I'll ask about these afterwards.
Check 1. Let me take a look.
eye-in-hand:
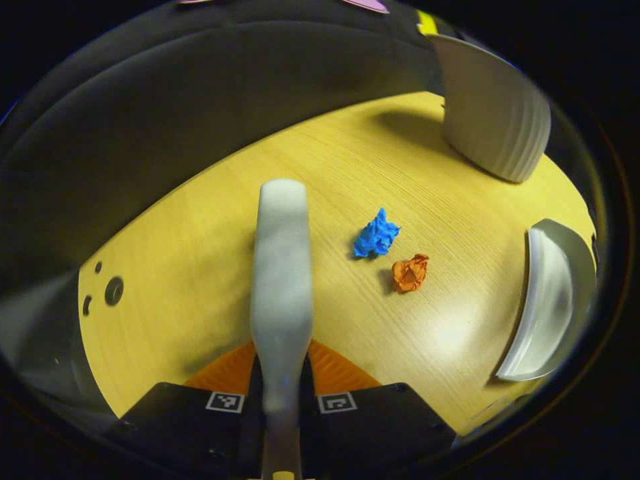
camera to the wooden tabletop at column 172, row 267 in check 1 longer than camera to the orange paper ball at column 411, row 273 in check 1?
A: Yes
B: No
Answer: A: Yes
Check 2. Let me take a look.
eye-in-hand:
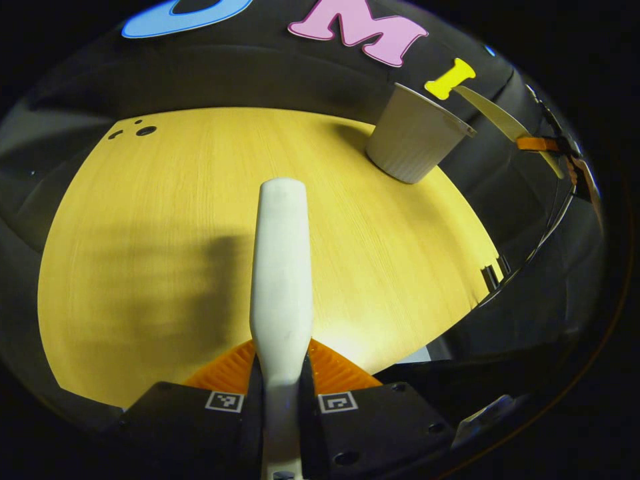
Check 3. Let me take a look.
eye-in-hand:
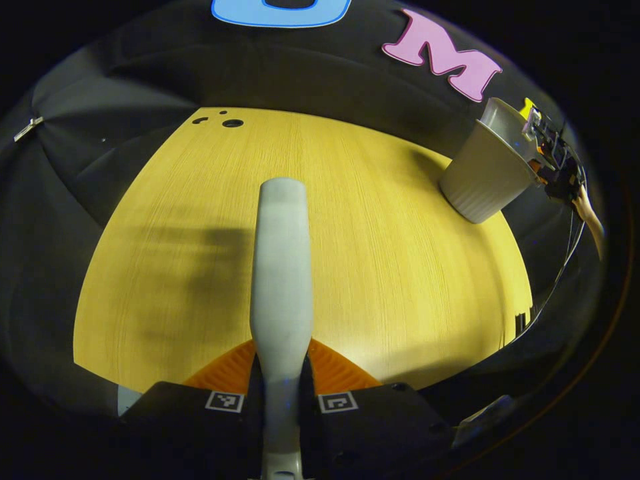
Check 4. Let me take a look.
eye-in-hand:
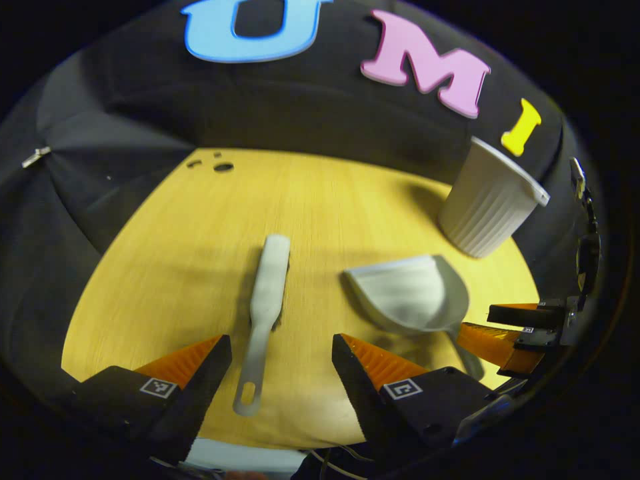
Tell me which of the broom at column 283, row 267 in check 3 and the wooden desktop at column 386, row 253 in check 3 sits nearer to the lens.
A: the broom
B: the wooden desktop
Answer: A: the broom
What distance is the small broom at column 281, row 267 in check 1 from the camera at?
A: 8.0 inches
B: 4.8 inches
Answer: B: 4.8 inches
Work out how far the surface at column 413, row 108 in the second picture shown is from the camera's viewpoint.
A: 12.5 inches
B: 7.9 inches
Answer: A: 12.5 inches
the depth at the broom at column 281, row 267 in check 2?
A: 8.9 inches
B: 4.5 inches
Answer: B: 4.5 inches
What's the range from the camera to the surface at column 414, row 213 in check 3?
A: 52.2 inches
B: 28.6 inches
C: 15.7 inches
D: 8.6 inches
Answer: C: 15.7 inches
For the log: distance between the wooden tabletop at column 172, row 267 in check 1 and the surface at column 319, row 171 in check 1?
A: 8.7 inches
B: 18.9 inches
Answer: A: 8.7 inches
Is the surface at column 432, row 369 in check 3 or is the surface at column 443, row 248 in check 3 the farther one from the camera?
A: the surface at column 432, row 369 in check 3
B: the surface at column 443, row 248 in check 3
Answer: B: the surface at column 443, row 248 in check 3
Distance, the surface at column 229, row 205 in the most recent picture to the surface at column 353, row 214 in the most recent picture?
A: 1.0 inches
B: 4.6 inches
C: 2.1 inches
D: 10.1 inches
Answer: D: 10.1 inches
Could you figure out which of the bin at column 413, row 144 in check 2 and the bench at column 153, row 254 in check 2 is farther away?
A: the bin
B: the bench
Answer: A: the bin
